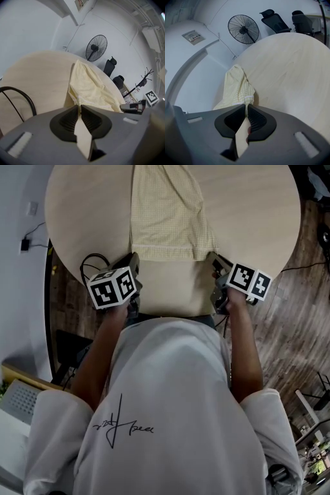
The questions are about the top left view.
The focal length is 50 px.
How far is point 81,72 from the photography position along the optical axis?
0.31 metres

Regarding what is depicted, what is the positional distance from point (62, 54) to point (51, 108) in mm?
504

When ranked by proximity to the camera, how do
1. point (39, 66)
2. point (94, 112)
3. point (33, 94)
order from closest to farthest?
point (94, 112) → point (33, 94) → point (39, 66)

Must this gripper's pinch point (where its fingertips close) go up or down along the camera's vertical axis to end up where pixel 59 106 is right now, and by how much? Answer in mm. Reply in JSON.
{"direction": "down", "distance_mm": 24}

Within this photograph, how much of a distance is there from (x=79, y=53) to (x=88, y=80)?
1571 millimetres

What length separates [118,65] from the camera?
1.64 meters

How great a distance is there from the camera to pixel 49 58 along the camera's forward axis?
26.5 centimetres

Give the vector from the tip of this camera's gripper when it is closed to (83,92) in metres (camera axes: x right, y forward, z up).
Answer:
(0.005, 0.072, 0.011)

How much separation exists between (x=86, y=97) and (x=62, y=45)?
58.32 inches

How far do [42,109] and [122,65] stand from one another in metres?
2.41

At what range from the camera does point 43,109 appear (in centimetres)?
9.8

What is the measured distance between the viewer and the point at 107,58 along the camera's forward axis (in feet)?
5.14

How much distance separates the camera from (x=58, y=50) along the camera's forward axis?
3.494 ft

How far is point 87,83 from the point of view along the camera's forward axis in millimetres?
267

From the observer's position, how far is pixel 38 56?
220 mm

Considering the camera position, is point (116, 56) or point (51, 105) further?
point (116, 56)

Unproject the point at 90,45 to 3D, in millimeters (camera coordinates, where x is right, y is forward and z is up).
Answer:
(191, 967, 859)

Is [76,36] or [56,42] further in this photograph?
[76,36]

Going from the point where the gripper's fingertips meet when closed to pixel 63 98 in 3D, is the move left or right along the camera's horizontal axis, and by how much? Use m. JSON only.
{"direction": "left", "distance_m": 0.062}

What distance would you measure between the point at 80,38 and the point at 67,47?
526mm

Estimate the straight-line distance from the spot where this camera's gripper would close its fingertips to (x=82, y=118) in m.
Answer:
0.03

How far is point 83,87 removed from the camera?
0.23 metres

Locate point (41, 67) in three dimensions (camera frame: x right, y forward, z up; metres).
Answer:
(-0.197, 0.184, 0.072)

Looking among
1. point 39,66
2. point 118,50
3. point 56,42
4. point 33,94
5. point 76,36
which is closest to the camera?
point 33,94

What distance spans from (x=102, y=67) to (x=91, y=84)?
1770 mm

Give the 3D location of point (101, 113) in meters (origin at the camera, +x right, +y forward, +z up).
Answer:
(0.029, 0.065, -0.047)

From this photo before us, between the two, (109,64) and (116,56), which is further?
(116,56)
